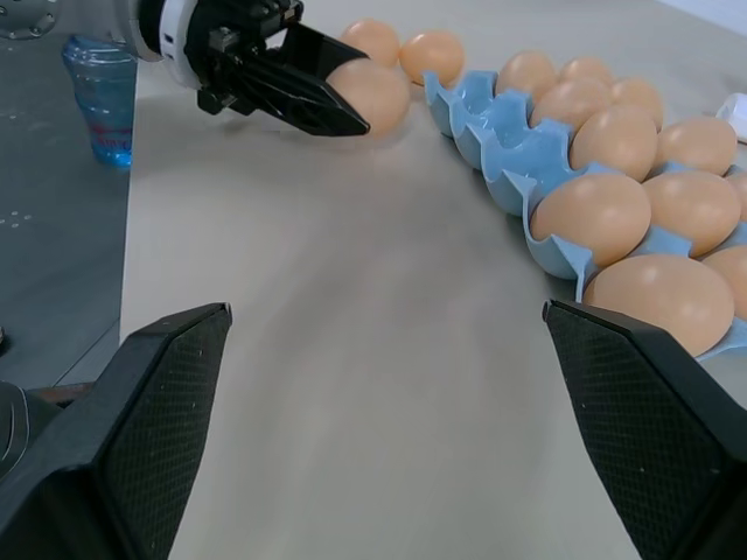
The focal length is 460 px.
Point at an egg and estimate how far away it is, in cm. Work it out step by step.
Position in the image: (600, 210)
Opposite edges: (550, 194), (645, 234)
Span in the image = sqrt((645 - 550)**2 + (234 - 194)**2) = 103 px
Real span ~ 4.2 cm
Depth = focal length * real span / span in the image = 460 * 4.2 / 103 = 18.8 cm
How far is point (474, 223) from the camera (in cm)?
24.6
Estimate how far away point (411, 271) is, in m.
0.213
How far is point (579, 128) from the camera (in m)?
0.259
